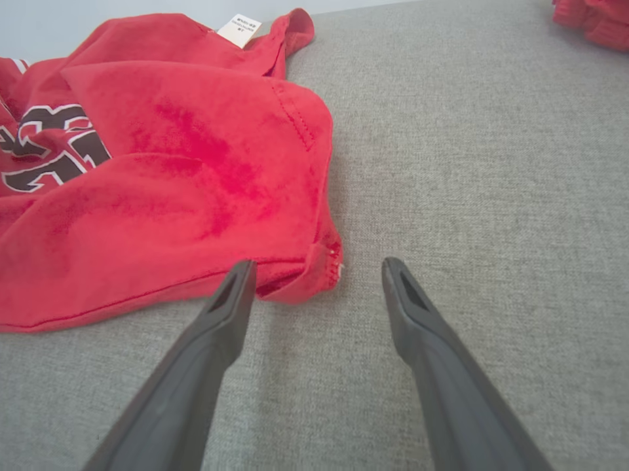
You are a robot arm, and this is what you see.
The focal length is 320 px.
<question>Can you tell how far the surface at (405, 273) is from the camera?</question>
<answer>10.0 centimeters</answer>
<question>How far into the scene is the surface at (601, 415), counting from the camera?</question>
<answer>8.5 centimeters</answer>
<question>I'd like the distance from the camera to the surface at (624, 228).</question>
<answer>11.4 centimeters</answer>
<question>Identify whichever of the surface at (549, 133) and the surface at (194, 375) lies farther from the camera.</question>
<answer>the surface at (549, 133)</answer>
<question>what depth is the surface at (189, 100) at</question>
<answer>16.4 centimeters</answer>
<question>So how far away from us is the surface at (574, 39) in this picture?</question>
<answer>20.4 centimeters</answer>
